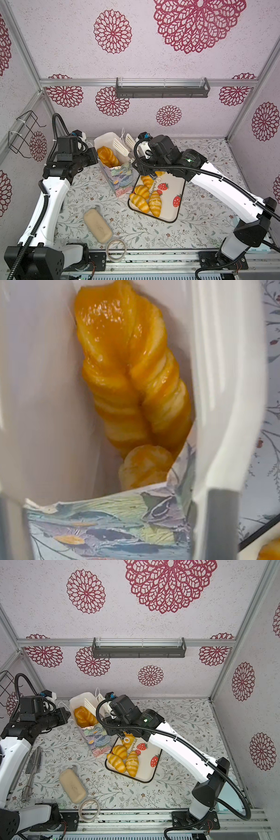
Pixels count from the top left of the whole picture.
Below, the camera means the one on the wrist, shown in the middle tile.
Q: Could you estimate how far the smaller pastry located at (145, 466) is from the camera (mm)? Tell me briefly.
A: The smaller pastry located at (145, 466) appears at a camera distance of 384 mm.
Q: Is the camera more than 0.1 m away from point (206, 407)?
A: No.
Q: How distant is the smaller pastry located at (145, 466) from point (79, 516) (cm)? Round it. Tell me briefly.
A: Between point (79, 516) and the smaller pastry located at (145, 466), the distance is 19 cm.
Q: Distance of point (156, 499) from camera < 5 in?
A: No.
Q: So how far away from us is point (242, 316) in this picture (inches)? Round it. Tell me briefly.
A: Point (242, 316) lies at roughly 3 in from the camera.
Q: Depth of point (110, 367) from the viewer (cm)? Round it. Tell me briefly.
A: Point (110, 367) lies at roughly 35 cm from the camera.
